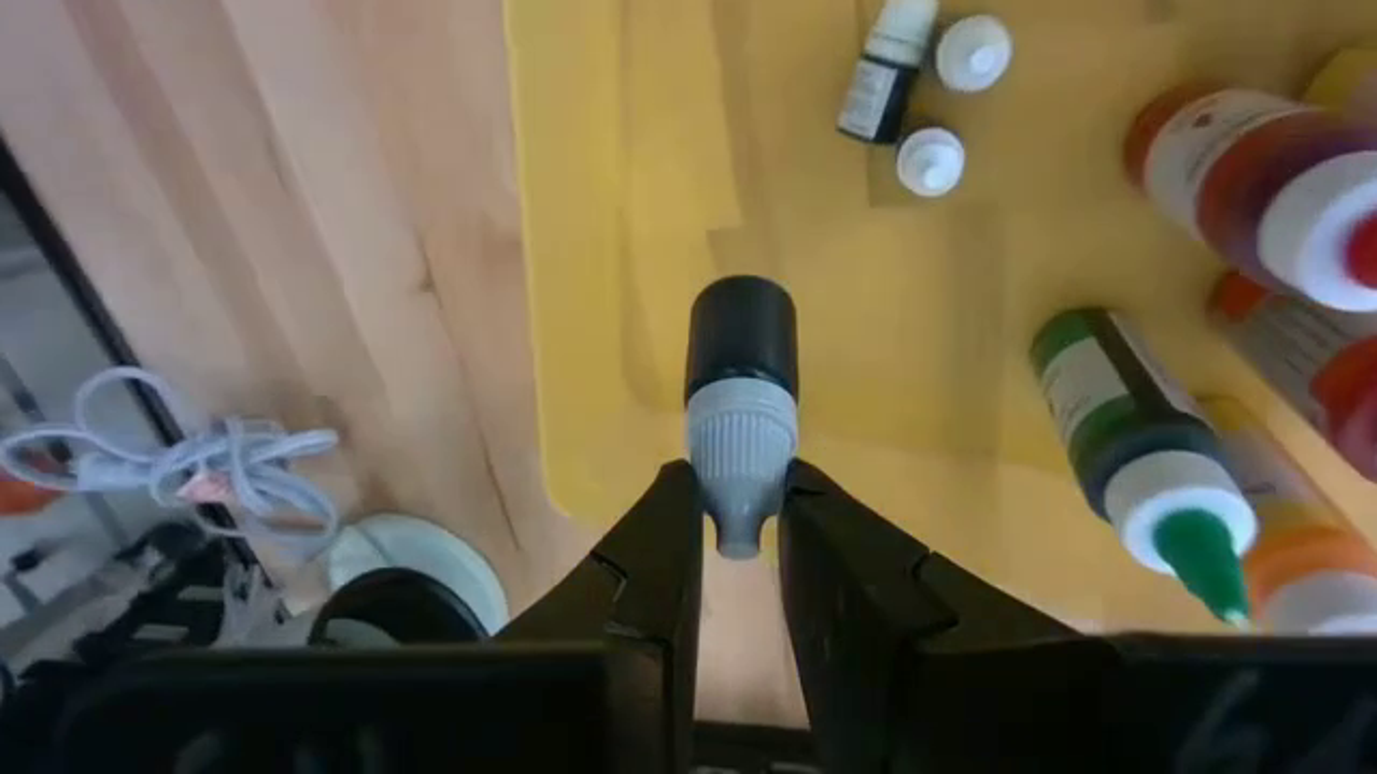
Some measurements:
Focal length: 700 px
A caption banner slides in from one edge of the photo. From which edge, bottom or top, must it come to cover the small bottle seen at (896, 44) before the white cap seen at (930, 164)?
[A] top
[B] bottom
[A]

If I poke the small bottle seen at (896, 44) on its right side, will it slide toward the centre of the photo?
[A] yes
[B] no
[A]

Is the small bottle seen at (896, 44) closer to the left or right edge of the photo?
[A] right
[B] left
[A]

